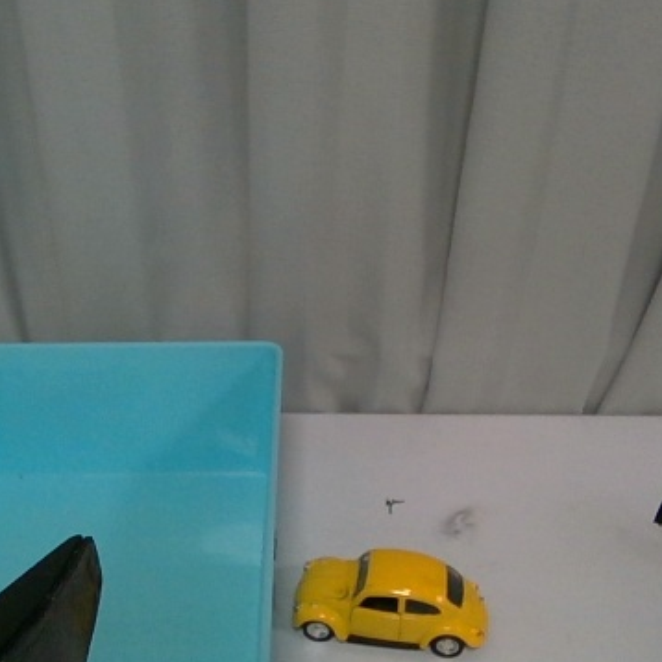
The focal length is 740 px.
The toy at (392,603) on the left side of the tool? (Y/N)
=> N
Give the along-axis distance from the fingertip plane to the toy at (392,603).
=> 8 in
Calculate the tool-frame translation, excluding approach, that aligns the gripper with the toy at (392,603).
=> right: 1 in; down: 9 in
